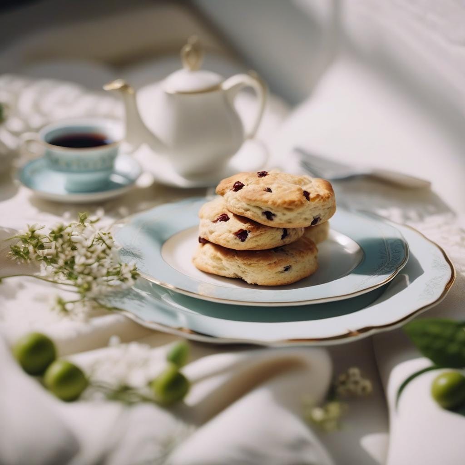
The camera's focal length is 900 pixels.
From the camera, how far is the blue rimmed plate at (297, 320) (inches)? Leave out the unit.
25.6
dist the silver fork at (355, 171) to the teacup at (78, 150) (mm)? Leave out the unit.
279
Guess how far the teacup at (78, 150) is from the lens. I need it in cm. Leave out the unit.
86.9
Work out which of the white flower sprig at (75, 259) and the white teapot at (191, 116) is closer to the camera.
white flower sprig
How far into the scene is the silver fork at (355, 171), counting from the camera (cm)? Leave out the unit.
91.2
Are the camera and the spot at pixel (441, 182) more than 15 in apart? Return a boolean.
True
